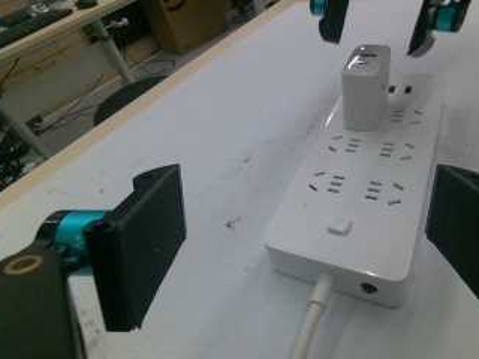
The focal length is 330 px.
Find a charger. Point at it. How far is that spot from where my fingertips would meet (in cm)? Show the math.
Where the fingertips would meet: at (304, 201), depth ≈ 11.4 cm
Charger: at (364, 90), depth ≈ 23.2 cm
Ahead = object depth − fingertip depth = 23.2 − 11.4 = 11.8 cm
Right of the fingertips ≈ 5.3 cm
Down from the fingertips ≈ -7.1 cm
Straight-line distance = √(ahead² + right² + down²) = √(11.8² + 5.3² + (-7.1)²) = 14.8 cm
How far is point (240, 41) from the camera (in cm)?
54.8
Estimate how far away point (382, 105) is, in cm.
25.3
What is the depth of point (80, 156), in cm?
38.2
